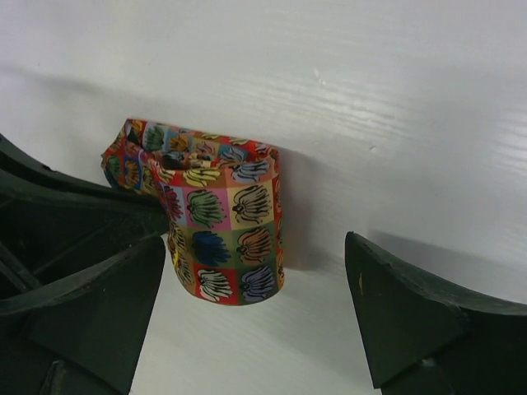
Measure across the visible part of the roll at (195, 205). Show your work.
Real size ≈ 8.8 cm
Edges: (181, 282), (209, 133)
Size in the image = √((209 - 181)² + (282 - 133)²) = 152 px
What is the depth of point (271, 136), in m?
0.18
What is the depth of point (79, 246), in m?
0.19
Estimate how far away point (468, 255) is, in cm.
13.7
